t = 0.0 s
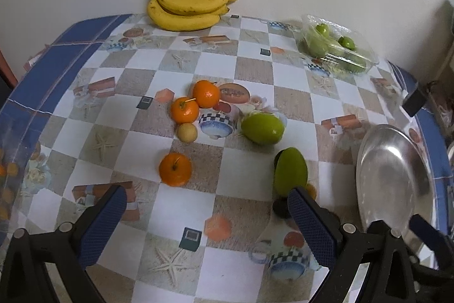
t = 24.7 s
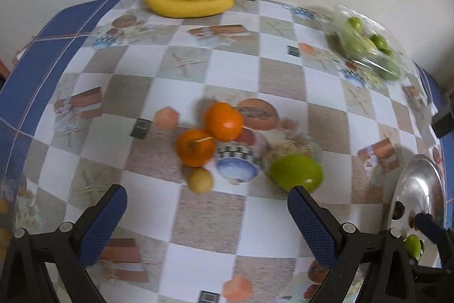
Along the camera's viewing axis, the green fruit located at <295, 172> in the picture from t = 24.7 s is 0.16 m out.
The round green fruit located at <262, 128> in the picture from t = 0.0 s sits 0.22 m from the camera.
